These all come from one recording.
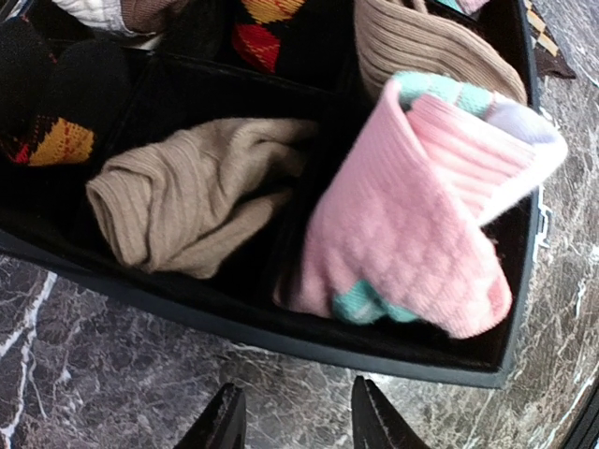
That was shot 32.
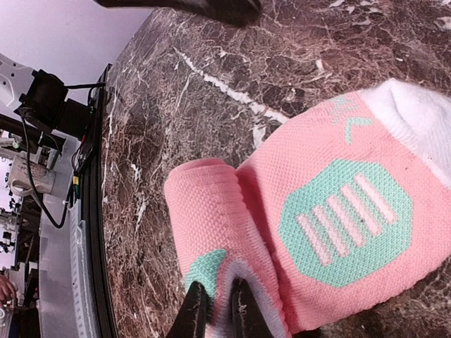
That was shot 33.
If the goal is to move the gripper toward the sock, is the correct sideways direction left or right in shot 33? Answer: right
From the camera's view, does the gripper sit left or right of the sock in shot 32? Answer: left
